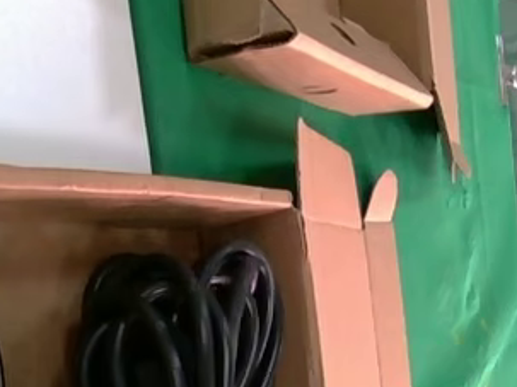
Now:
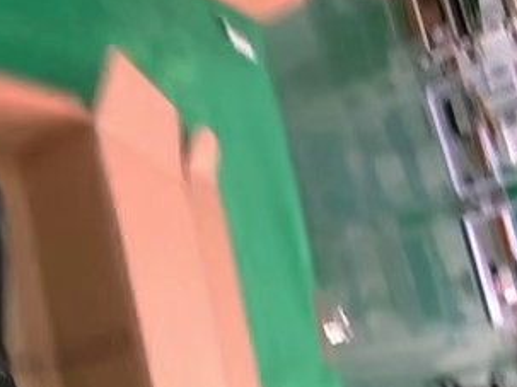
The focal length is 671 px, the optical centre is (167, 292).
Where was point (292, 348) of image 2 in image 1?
[481, 68]
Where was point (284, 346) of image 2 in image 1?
[475, 60]
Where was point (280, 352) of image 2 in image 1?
[472, 63]
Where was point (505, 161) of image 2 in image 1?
out of view
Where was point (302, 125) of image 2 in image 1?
hidden
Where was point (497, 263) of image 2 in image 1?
out of view
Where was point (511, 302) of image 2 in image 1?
out of view
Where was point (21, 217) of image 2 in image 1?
out of view
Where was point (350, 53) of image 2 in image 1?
out of view
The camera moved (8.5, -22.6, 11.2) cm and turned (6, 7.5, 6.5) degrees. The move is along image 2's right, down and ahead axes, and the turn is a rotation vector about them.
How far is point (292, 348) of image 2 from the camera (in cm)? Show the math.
Match in image 1: (481, 68)
Lens distortion: small
Corrected for the turn = (481, 68) rotated by (-6, -7.5, -6.5) degrees = (351, 126)
Disparity in y = 126 − 348 = -222 px
Pixels from centre = 126 − 292 = -166 px
Depth = (focal length × move down − pixels from centre × move ahead) ÷ disparity = (671 × (-22.6) − (-166) × 11.2) ÷ (-222) = (-15164.6 − (-1859.2)) ÷ (-222) = -13305.4 ÷ (-222) = 59.9 cm
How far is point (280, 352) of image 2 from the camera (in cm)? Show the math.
Match in image 1: (472, 63)
Lens distortion: small
Corrected for the turn = (472, 63) rotated by (-6, -7.5, -6.5) degrees = (343, 122)
Disparity in y = 122 − 352 = -230 px
Pixels from centre = 122 − 292 = -170 px
Depth = (focal length × move down − pixels from centre × move ahead) ÷ disparity = (671 × (-22.6) − (-170) × 11.2) ÷ (-230) = (-15164.6 − (-1904)) ÷ (-230) = -13260.6 ÷ (-230) = 57.7 cm
